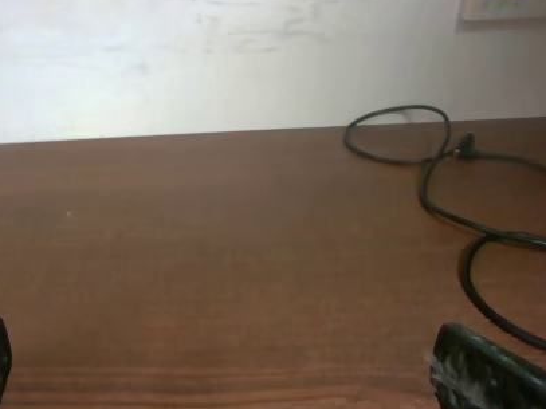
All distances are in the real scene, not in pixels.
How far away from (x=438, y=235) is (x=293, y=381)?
0.212 metres

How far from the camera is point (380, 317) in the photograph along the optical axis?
333mm

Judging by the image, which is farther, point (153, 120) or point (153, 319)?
point (153, 120)

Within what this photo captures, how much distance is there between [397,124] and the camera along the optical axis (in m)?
0.647

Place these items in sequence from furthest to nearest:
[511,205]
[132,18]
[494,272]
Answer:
[132,18] > [511,205] > [494,272]

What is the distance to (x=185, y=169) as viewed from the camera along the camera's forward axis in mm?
525

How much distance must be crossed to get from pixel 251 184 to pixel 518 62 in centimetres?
41.5

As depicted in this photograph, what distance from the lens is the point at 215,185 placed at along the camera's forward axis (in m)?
0.491

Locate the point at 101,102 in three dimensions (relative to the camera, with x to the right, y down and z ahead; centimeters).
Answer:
(-23.6, -14.0, 57.2)

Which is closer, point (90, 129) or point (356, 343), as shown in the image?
point (356, 343)

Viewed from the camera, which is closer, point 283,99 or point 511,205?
point 511,205

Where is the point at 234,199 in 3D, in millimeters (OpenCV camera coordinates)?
(-43, -6, 469)

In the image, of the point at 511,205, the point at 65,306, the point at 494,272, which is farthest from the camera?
the point at 511,205

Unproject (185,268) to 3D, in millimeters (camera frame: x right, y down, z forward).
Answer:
(-75, 55, 371)

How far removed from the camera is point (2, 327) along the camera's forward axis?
88 millimetres

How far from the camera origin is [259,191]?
1.587 feet

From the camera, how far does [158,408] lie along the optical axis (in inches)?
10.34

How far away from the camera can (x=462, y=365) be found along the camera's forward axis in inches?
3.55

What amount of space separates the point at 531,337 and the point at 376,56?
39.9cm

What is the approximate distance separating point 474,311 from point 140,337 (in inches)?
9.65

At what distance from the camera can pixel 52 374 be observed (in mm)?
277

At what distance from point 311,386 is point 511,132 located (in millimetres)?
502

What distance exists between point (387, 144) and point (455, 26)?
17.6 cm
